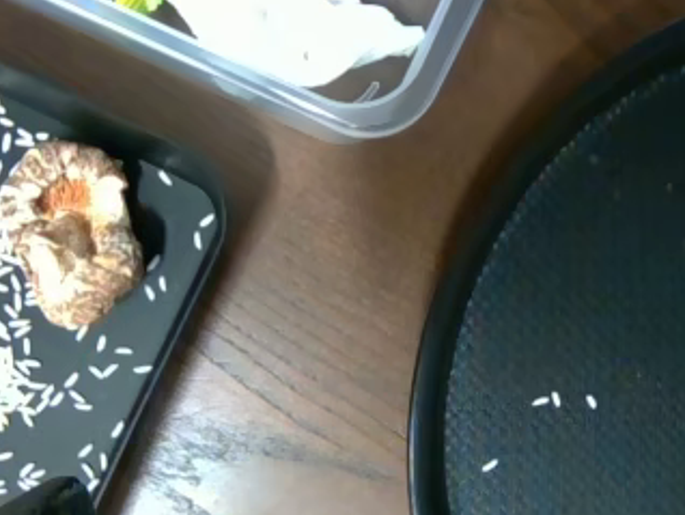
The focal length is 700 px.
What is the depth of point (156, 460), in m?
0.263
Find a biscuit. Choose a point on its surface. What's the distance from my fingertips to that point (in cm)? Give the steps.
Where the fingertips would meet: at (421, 511), depth ≈ 9.5 cm
Biscuit: at (74, 244), depth ≈ 24.1 cm
Forward = object depth - fingertip depth = 24.1 - 9.5 = 14.6 cm
Right of the fingertips ≈ -12.2 cm
Down from the fingertips ≈ -4.0 cm
Total distance = √(forward² + right² + down²) = √(14.6² + (-12.2)² + (-4.0)²) = 19.4 cm
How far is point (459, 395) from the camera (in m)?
0.274
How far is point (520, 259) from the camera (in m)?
0.277
